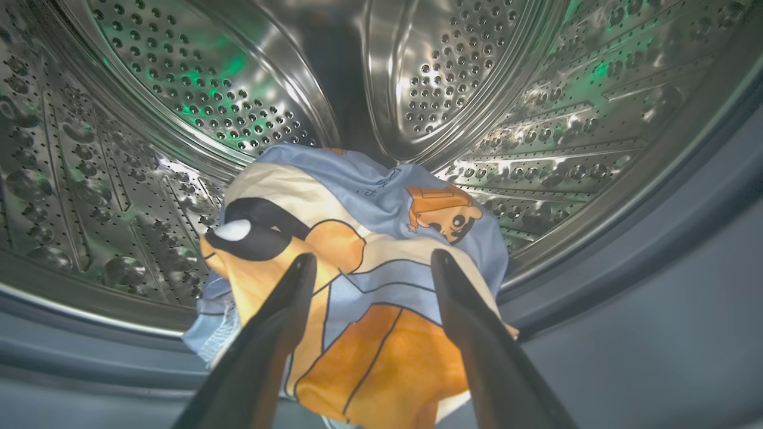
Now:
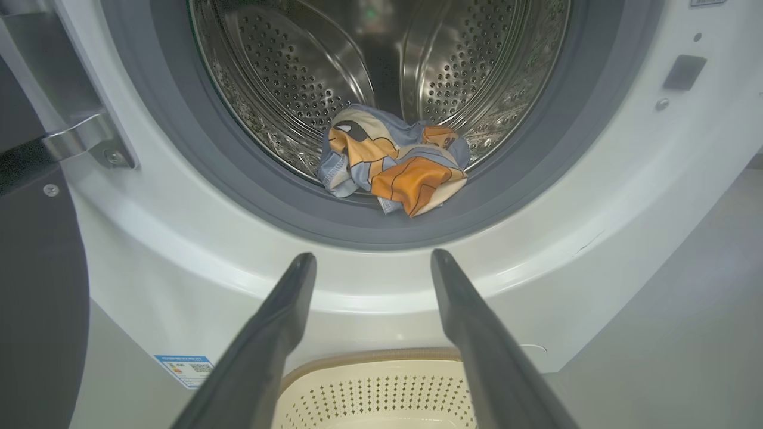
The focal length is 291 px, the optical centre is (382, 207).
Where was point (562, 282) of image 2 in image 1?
out of view
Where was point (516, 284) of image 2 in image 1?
out of view
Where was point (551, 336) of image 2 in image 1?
out of view
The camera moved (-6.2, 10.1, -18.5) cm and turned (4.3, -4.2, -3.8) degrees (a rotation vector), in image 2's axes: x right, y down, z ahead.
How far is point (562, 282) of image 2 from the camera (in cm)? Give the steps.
Same point in image 1: out of view, so can't triangulate
Estimated depth ≈ 27.0 cm
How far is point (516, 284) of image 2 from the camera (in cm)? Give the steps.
Same point in image 1: out of view, so can't triangulate
Estimated depth ≈ 27.8 cm
